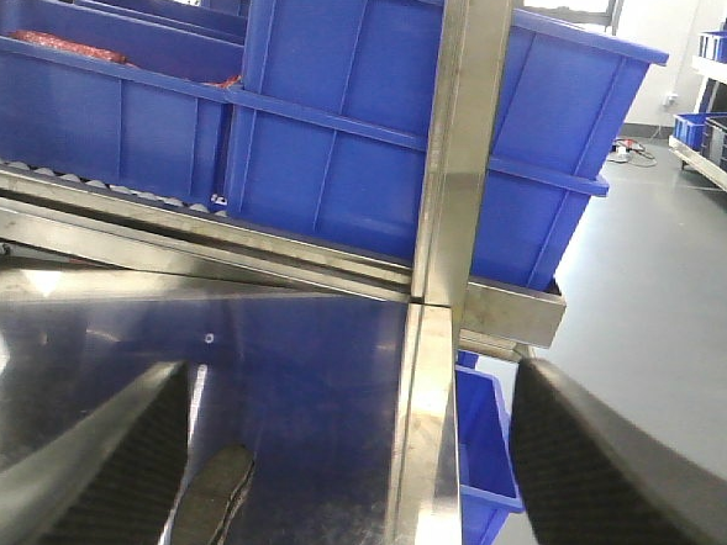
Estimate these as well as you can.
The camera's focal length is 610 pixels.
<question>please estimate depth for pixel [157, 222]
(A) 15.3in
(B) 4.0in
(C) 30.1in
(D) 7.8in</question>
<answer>(C) 30.1in</answer>
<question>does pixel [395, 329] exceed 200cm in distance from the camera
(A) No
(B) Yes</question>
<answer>(A) No</answer>
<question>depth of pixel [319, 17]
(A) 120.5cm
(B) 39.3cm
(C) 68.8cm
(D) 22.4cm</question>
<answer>(C) 68.8cm</answer>
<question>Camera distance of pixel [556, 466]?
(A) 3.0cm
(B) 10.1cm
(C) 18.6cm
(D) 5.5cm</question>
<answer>(B) 10.1cm</answer>
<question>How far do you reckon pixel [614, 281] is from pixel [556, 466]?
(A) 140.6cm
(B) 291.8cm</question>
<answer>(B) 291.8cm</answer>
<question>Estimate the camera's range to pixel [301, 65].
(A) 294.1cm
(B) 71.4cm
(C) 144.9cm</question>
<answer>(B) 71.4cm</answer>
